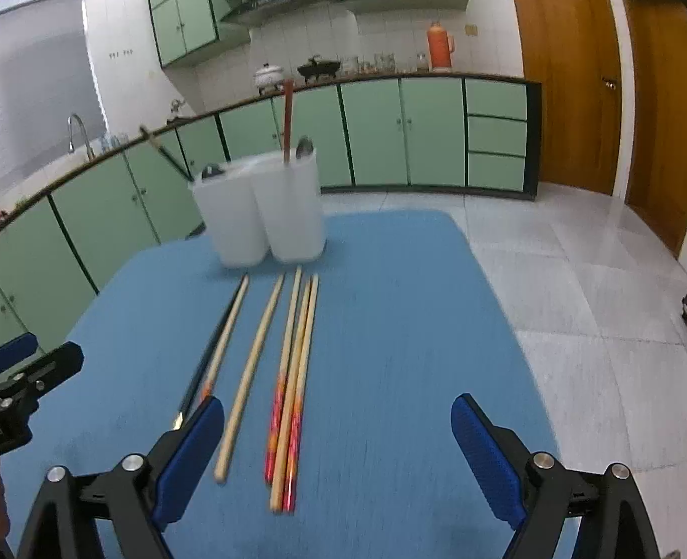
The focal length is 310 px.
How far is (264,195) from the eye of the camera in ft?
1.035

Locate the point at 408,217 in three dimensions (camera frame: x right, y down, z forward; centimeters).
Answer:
(9.2, -8.9, 42.8)

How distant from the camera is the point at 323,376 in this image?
0.221 m

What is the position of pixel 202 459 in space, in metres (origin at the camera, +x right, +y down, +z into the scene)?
(-0.044, 0.055, 0.077)

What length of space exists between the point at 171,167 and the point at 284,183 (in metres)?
1.689

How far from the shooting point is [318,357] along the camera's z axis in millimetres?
238

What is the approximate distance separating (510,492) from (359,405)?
5.94 inches

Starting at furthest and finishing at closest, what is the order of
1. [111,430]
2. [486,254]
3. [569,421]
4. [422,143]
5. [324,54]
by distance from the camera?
[324,54], [422,143], [486,254], [569,421], [111,430]

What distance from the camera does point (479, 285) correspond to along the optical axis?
0.931 ft

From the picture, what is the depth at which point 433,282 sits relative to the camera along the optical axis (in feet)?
0.972

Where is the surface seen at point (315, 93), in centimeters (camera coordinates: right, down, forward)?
(-16.4, -115.7, 164.6)

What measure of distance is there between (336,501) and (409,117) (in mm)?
1847

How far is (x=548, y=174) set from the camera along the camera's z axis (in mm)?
1925

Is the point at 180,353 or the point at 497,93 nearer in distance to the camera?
the point at 180,353

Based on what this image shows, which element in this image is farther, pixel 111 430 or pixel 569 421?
pixel 569 421

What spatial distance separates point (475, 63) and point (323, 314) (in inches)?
90.49

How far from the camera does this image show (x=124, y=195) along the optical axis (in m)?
1.257

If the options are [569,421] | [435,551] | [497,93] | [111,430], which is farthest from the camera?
[497,93]

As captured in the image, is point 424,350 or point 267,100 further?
point 267,100

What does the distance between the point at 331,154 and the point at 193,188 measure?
1.724 meters

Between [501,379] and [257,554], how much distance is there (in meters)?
0.199

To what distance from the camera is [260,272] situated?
35.8cm

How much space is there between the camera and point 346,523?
0.130 m
